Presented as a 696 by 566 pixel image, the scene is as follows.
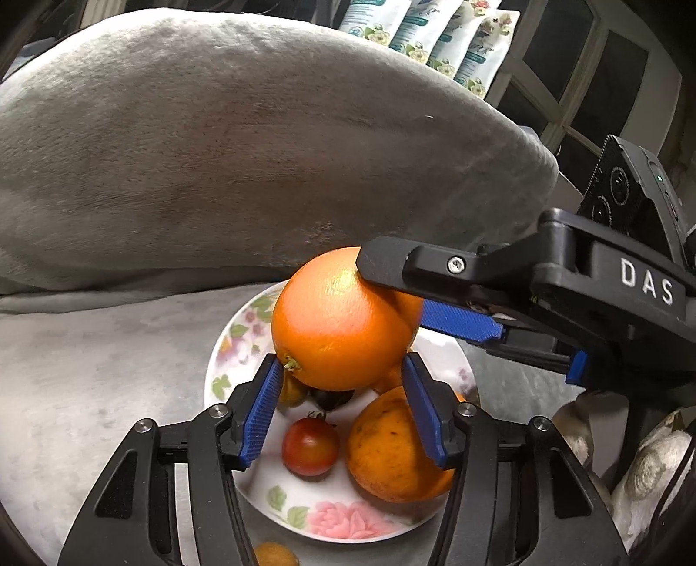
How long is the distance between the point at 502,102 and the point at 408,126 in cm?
138.8

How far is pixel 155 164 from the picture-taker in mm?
99

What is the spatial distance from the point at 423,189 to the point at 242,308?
0.168m

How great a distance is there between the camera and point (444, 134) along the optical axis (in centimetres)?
16.8

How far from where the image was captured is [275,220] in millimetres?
169

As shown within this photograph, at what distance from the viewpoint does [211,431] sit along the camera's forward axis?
0.064m

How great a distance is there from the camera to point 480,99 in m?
0.162

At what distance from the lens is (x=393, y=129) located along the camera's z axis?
0.150 meters

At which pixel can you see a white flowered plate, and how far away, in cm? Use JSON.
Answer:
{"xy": [226, 348], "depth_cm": 14.0}

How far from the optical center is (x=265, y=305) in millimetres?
167

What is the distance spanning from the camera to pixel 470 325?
0.439 ft

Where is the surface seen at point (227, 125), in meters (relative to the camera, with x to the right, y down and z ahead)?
(-0.057, -0.081, 0.105)

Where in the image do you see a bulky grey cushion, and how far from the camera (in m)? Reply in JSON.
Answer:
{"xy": [260, 152], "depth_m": 0.125}

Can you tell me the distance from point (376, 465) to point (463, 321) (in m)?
0.087

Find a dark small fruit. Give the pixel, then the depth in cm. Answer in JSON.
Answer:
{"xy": [330, 396], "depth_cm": 15.3}

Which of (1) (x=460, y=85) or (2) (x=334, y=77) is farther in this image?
(1) (x=460, y=85)

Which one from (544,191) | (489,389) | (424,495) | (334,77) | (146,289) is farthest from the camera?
(544,191)

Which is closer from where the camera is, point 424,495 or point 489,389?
point 424,495

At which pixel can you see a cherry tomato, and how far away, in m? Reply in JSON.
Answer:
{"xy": [311, 446], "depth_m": 0.119}

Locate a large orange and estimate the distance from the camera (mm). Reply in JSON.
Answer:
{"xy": [343, 322], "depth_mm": 95}

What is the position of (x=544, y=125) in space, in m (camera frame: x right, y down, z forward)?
(1.315, -1.066, 1.120)

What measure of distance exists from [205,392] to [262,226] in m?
0.108
